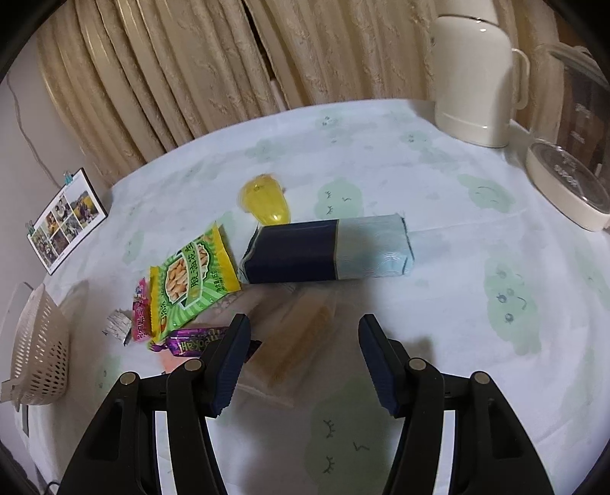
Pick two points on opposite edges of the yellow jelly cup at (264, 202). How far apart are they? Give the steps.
True span ~ 3.9 cm
Endpoints: (244, 210), (284, 195)
Span in the image = sqrt((284 - 244)**2 + (210 - 195)**2) = 43 px
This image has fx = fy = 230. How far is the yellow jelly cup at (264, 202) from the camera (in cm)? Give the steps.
Depth = focal length * true span / span in the image = 230 * 3.9 / 43 = 20.9 cm
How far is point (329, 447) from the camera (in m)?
0.09
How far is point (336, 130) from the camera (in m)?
0.31
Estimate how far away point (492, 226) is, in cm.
14.6
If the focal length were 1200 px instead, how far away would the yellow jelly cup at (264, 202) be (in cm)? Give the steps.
Depth = focal length * true span / span in the image = 1200 * 3.9 / 43 = 108.8 cm
